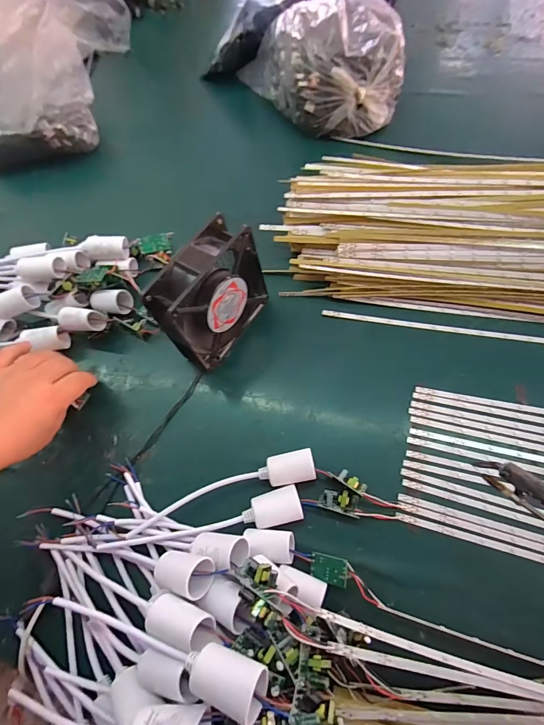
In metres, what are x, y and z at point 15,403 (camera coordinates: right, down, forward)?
(-0.227, 0.038, 0.342)

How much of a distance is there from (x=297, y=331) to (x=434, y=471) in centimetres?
21.1

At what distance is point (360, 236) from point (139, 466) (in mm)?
357

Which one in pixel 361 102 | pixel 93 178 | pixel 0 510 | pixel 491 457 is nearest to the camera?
pixel 491 457

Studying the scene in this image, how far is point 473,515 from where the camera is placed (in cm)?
32.3

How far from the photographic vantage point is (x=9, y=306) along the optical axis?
448 mm

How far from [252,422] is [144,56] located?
2.712ft

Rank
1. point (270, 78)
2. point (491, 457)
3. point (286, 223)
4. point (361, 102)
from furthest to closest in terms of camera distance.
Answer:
1. point (270, 78)
2. point (361, 102)
3. point (286, 223)
4. point (491, 457)

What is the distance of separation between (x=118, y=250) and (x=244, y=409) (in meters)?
0.262

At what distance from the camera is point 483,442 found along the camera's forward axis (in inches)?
13.74

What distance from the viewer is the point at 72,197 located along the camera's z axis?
0.694 meters

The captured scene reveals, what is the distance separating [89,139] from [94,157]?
83 mm

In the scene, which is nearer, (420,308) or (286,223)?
(420,308)

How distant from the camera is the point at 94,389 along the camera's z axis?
0.440 metres

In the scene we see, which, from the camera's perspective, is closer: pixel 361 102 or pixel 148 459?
pixel 148 459

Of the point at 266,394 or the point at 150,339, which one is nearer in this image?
the point at 266,394

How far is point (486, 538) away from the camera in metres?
0.313

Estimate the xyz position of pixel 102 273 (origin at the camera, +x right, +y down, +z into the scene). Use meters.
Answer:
(-0.201, -0.106, 0.463)

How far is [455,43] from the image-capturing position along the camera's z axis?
0.648m

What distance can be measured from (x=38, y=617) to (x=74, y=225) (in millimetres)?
614

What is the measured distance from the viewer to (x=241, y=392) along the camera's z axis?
1.366 ft

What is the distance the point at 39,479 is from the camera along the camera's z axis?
1.306 ft

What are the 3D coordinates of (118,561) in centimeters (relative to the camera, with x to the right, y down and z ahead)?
(-14.4, 19.0, 35.0)
